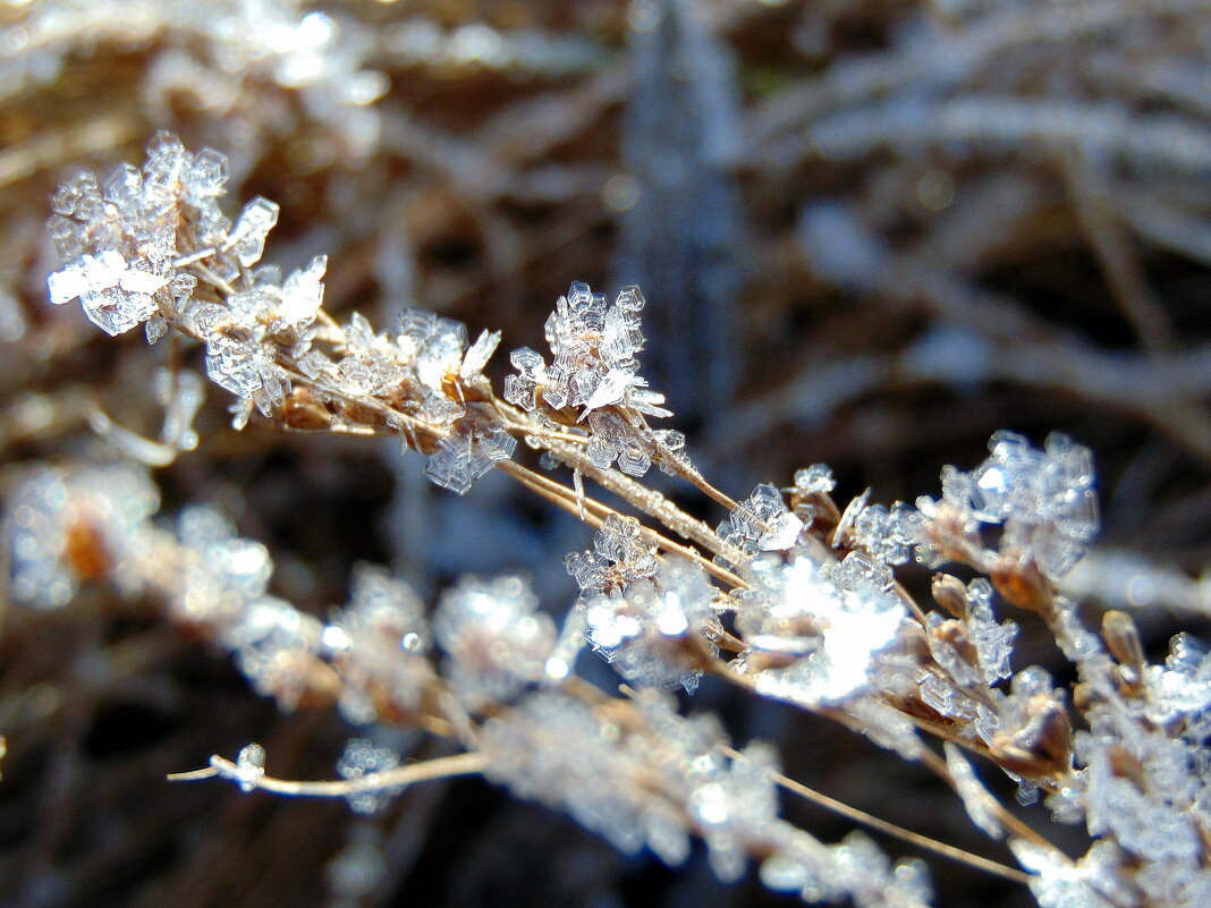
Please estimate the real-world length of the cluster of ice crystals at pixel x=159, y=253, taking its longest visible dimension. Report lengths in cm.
1.1 cm.
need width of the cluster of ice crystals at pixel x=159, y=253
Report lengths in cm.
0.8 cm.
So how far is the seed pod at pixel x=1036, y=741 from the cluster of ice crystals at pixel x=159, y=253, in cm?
3.8 cm.
